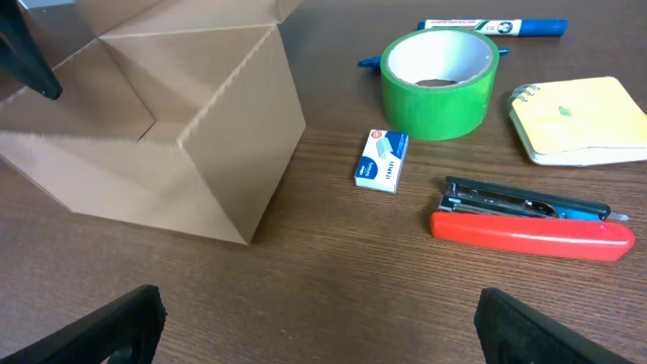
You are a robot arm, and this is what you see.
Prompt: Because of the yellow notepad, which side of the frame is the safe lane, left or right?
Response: left

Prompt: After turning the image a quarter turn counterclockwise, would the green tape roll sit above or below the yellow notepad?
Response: below

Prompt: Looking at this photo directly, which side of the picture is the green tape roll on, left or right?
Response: right

